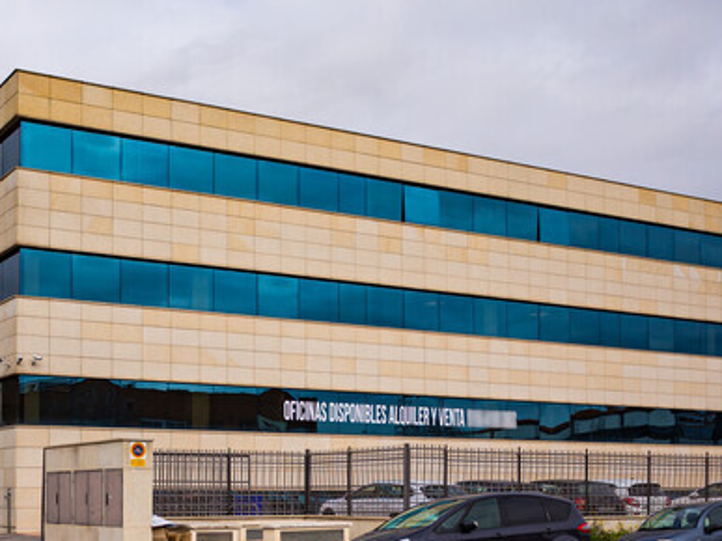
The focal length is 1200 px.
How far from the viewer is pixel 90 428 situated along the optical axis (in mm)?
33654

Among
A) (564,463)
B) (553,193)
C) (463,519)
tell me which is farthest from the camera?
(553,193)

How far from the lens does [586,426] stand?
45.1 meters

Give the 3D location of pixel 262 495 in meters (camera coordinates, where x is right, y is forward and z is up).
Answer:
(-2.19, 26.13, -4.98)

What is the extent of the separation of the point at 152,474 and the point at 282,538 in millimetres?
3529

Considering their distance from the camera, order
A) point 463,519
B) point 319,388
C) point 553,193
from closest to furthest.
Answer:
point 463,519, point 319,388, point 553,193

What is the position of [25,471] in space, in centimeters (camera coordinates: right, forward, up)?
(-927, 3223, -552)

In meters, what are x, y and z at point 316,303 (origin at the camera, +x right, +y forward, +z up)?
(-1.46, 38.64, -1.06)

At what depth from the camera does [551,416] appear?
43953mm

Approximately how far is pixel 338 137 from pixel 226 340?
26.6ft

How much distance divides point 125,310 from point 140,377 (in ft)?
6.61

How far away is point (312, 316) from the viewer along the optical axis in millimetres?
38474

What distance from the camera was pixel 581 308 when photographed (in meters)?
45.4

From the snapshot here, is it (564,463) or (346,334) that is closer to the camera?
(564,463)

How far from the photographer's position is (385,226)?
40.5m

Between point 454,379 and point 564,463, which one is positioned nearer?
point 564,463

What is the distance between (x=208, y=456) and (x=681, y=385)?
2748 centimetres

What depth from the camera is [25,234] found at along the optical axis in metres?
33.0

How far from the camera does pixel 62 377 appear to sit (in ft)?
110

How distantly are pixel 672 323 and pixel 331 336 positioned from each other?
16.5m

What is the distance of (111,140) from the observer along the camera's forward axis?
3506 cm

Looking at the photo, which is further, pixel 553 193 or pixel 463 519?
pixel 553 193

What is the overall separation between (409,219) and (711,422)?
1661 centimetres
